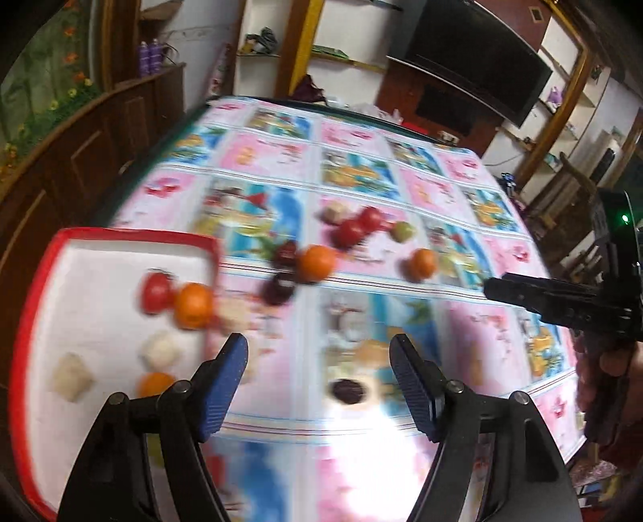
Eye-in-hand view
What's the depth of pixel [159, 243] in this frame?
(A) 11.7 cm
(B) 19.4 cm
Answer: (B)
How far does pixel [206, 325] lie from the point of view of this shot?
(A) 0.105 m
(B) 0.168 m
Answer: (B)
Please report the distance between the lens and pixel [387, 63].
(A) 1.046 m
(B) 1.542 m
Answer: (A)
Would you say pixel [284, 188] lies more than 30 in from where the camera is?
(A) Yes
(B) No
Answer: (B)
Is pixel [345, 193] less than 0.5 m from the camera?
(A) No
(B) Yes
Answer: (B)
